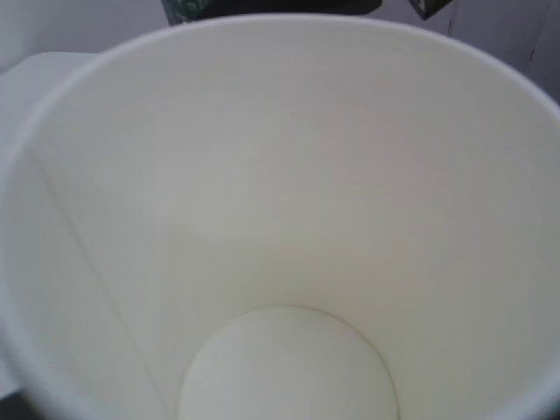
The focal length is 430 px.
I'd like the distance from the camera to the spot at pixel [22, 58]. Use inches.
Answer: It's about 23.4 inches away.
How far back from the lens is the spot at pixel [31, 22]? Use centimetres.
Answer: Looks like 57.9 centimetres.
